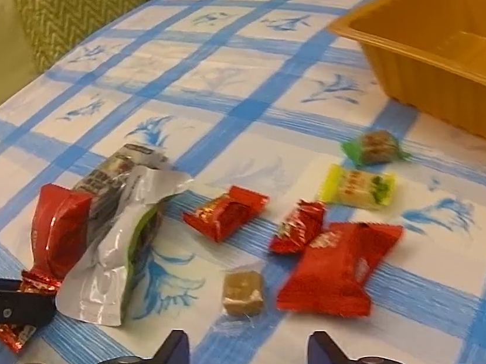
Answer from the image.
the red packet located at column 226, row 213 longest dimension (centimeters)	4
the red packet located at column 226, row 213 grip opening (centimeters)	2
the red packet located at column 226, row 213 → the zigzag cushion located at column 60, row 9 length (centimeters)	119
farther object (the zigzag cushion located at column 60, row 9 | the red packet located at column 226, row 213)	zigzag cushion
